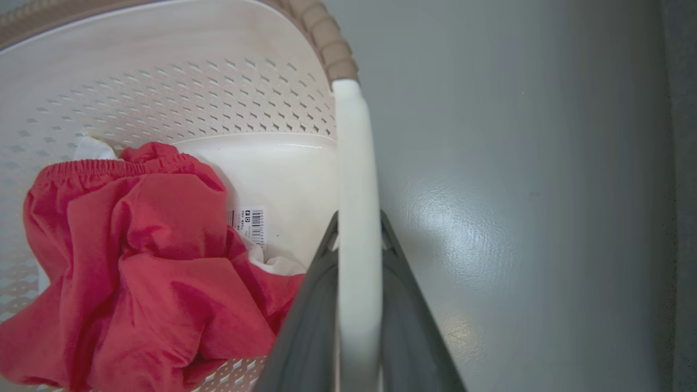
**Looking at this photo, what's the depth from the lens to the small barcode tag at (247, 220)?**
8.8 inches

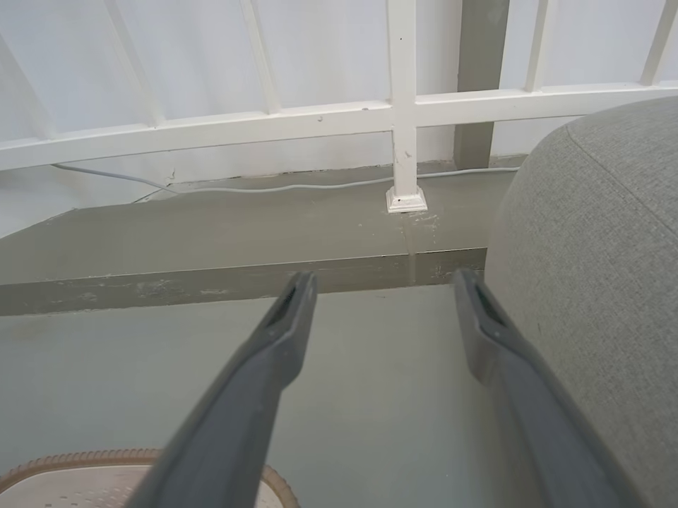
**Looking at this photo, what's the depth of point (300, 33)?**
27.0 inches

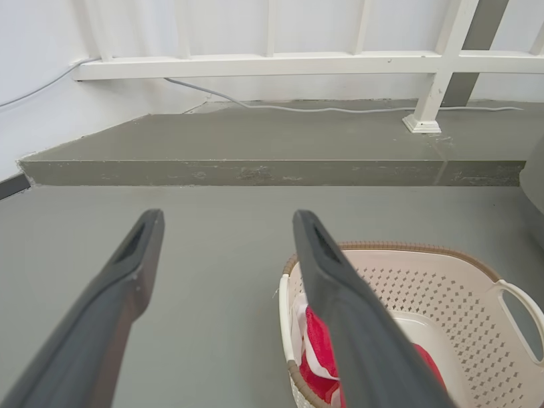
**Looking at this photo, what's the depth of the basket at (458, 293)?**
20.3 inches

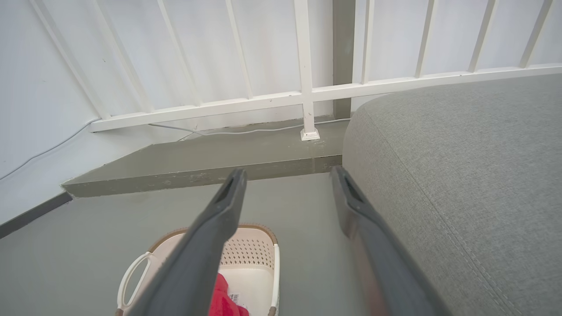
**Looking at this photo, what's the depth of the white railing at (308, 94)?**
29.9 inches

